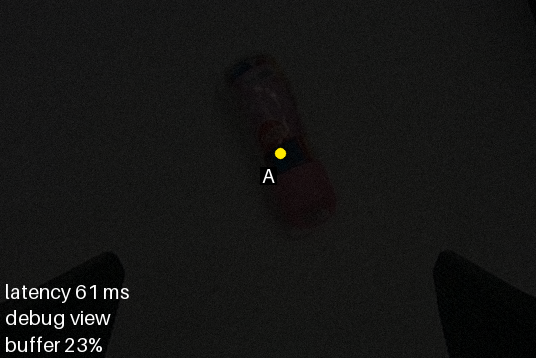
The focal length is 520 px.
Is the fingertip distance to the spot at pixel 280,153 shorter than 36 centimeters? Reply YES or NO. YES.
